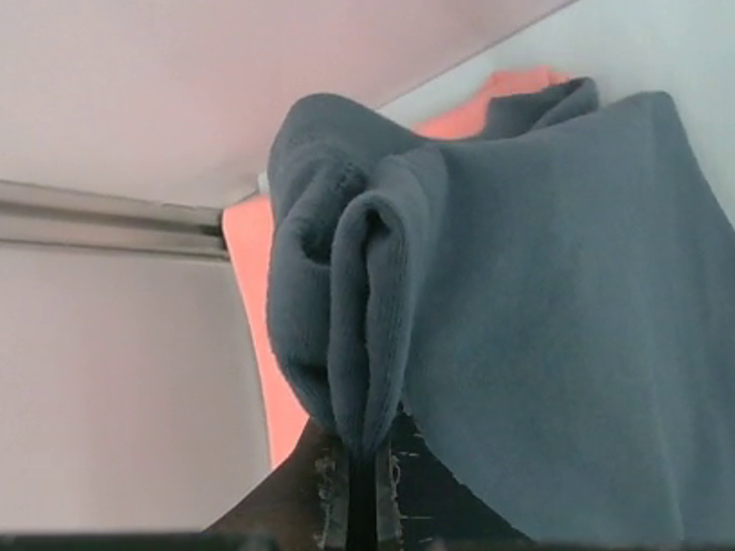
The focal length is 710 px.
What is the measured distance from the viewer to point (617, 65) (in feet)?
1.043

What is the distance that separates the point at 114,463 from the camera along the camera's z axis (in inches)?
17.25

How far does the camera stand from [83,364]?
0.449 m

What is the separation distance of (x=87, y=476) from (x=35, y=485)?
33 mm

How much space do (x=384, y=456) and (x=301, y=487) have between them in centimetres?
1.7

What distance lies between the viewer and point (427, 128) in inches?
14.63

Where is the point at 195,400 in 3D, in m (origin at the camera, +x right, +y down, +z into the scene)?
(-0.126, 0.091, 0.502)

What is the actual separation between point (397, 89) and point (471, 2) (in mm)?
78

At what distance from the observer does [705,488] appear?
0.259 meters

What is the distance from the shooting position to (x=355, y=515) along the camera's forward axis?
0.089 metres

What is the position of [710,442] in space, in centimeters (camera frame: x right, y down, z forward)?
(13.3, 6.5, 26.5)

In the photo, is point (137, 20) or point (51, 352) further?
point (51, 352)

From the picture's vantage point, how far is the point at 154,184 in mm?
471

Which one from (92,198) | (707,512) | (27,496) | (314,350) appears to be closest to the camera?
(314,350)

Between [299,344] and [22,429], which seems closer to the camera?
[299,344]

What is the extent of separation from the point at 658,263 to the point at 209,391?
0.345m

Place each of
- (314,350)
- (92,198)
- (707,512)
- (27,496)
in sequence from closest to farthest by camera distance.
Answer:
(314,350) → (707,512) → (27,496) → (92,198)

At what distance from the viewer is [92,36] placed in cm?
29.3

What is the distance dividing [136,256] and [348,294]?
43.6 cm

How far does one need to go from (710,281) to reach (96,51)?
27.3 cm

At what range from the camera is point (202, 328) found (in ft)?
1.737

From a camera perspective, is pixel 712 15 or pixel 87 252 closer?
pixel 712 15

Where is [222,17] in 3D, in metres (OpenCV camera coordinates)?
(-0.061, -0.107, 0.299)
